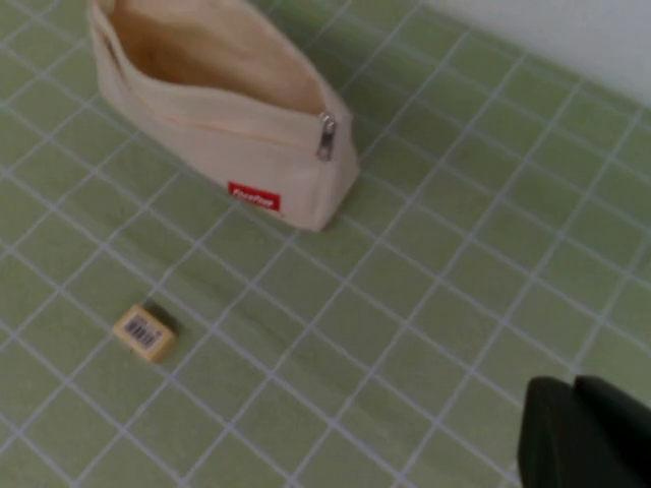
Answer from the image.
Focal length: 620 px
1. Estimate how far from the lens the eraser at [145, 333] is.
39.4 cm
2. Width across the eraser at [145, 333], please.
2.3 cm
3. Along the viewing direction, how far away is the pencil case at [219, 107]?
36.4 cm
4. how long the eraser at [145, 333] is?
3.6 cm
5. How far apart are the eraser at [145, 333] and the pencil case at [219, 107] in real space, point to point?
15.0 cm
